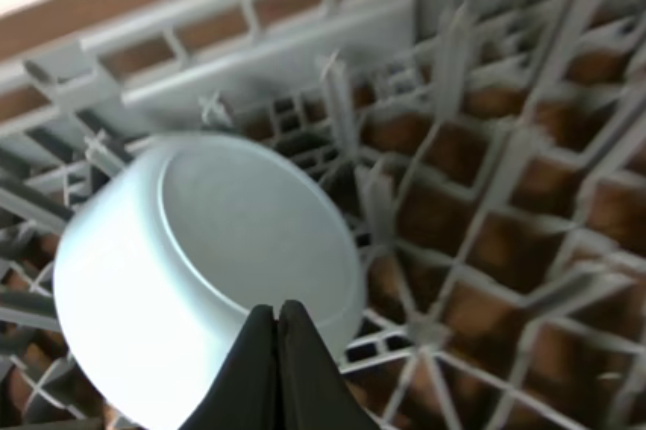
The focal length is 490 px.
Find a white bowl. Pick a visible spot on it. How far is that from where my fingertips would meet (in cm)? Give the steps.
Where the fingertips would meet: at (264, 344), depth ≈ 9.5 cm
White bowl: at (211, 235), depth ≈ 15.9 cm
Forward = object depth − fingertip depth = 15.9 − 9.5 = 6.4 cm
Right of the fingertips ≈ -1.7 cm
Down from the fingertips ≈ -1.2 cm
Distance = √(forward² + right² + down²) = √(6.4² + (-1.7)² + (-1.2)²) = 6.7 cm
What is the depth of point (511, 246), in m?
0.227
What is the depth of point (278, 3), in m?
0.236
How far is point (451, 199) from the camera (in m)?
0.242
